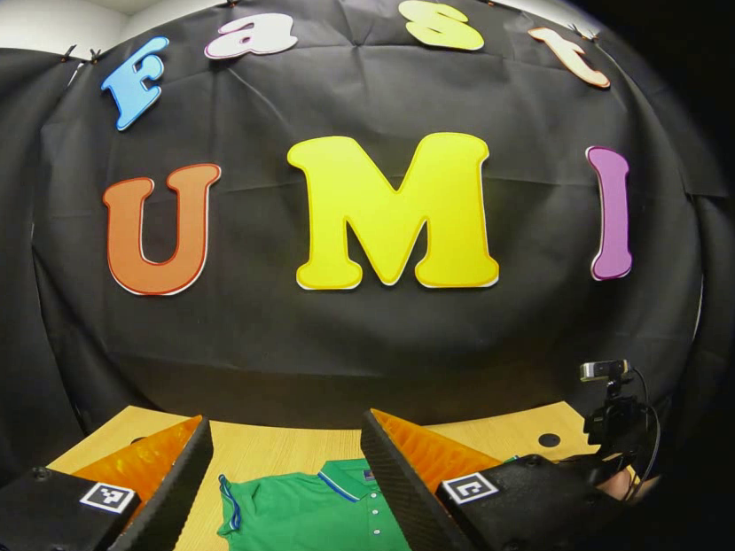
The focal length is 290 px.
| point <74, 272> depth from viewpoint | 360 millimeters |
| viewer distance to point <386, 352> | 418 millimeters |
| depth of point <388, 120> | 398 millimeters |
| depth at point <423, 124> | 399 millimeters |
